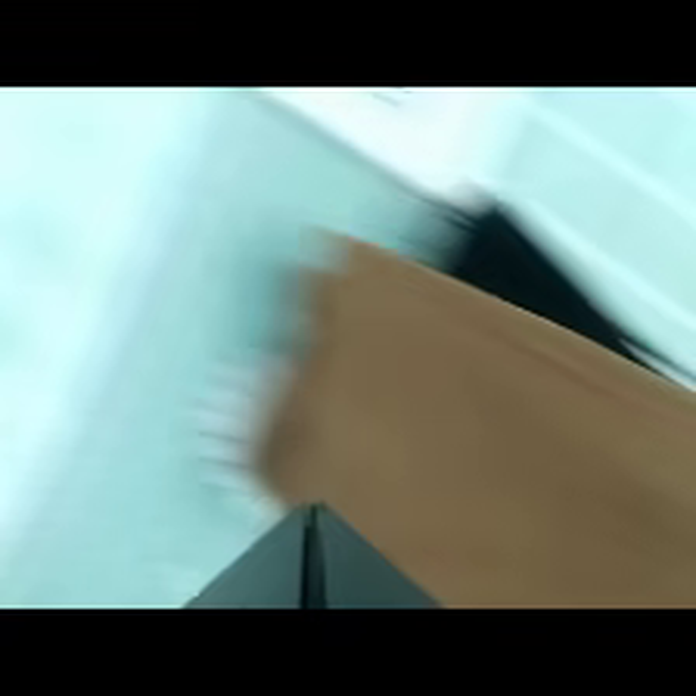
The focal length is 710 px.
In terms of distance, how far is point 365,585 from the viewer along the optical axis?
0.460ft

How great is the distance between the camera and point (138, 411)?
20.09 inches

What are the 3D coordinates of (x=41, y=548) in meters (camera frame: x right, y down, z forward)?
(-0.197, 0.123, 0.540)

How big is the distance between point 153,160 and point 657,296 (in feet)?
1.092

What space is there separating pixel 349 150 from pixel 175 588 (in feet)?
1.077

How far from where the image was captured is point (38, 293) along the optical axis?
51.3cm

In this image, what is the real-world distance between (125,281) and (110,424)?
10.4 centimetres

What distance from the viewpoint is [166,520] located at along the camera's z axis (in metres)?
0.516

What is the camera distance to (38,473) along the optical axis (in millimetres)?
532

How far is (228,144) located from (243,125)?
0.052ft

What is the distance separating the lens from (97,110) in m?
0.489

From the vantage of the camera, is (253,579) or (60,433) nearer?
(253,579)

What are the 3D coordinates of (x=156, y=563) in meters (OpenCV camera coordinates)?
(-0.106, 0.130, 0.520)

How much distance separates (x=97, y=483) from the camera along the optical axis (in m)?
0.522

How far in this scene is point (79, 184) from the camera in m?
0.493

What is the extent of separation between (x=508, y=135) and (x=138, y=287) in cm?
26.3

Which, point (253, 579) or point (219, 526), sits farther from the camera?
point (219, 526)

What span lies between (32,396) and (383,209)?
0.942 feet

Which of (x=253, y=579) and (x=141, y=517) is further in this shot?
(x=141, y=517)

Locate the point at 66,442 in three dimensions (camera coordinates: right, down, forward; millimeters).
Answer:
(-173, 41, 523)

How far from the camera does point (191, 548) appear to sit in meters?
0.513
